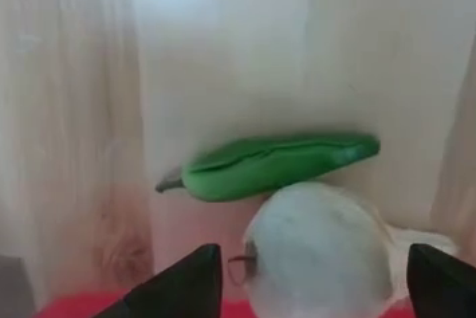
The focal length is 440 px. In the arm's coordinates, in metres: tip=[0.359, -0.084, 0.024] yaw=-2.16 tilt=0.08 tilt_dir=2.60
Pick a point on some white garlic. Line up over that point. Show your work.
White garlic: at (319, 260)
Going straight down, the gripper lands at: (315, 267)
Gap right in the picture ≈ 0.000 m
Gap up in the picture ≈ 0.004 m
Picture right, in the arm's axes = (cos(yaw), sin(yaw)) = (cos(-2.16), sin(-2.16)) = (-0.556, -0.831)
Picture up, in the arm's axes = (-sin(yaw), cos(yaw)) = (0.831, -0.556)
Move = gap right · picture right + gap up · picture up = 0.000 · (-0.556, -0.831) + 0.004 · (0.831, -0.556) = (0.003, -0.002) m
New position = tip + move = (0.359, -0.084) + (0.003, -0.002) = (0.362, -0.086) m
Distance to move = √(0.003² + (-0.002)²) = 0.004 m
Lined up before the move (within 0.02 m)? 0.004 < 0.02, so yes
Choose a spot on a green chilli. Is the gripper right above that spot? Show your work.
Green chilli: at (271, 164)
Going straight down, the gripper lands at: (315, 267)
Gap right in the picture ≈ -0.011 m
Gap up in the picture ≈ 0.022 m
Picture right, in the arm's axes = (cos(yaw), sin(yaw)) = (cos(-2.16), sin(-2.16)) = (-0.556, -0.831)
Picture up, in the arm's axes = (-sin(yaw), cos(yaw)) = (0.831, -0.556)
Move = gap right · picture right + gap up · picture up = -0.011 · (-0.556, -0.831) + 0.022 · (0.831, -0.556) = (0.024, -0.003) m
New position = tip + move = (0.359, -0.084) + (0.024, -0.003) = (0.383, -0.087) m
Distance to move = √(0.024² + (-0.003)²) = 0.024 m
Lined up (within 0.02 m)? 0.024 ≥ 0.02, so no
